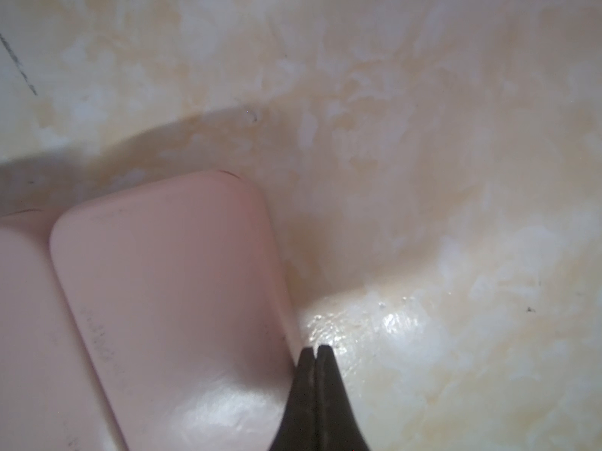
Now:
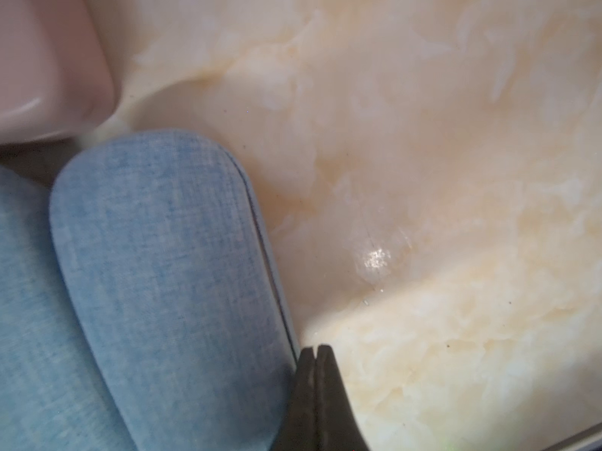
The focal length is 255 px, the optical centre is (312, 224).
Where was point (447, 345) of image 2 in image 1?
out of view
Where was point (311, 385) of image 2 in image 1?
on the gripper
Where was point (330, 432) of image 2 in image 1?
on the gripper
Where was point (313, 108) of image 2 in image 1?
out of view
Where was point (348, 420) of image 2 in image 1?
on the gripper
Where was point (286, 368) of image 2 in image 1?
moved
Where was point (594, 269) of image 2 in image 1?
out of view
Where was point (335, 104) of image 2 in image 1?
out of view
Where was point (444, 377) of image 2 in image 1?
out of view
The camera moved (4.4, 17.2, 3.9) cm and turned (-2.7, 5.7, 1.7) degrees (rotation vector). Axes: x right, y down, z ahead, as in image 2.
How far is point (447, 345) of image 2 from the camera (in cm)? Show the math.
Same point in image 1: out of view, so can't triangulate
Depth by eye ~ 13.6 cm
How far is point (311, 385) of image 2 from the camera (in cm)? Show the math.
Same point in image 1: it moves with the camera, so can't triangulate
Depth by eye ~ 7.5 cm
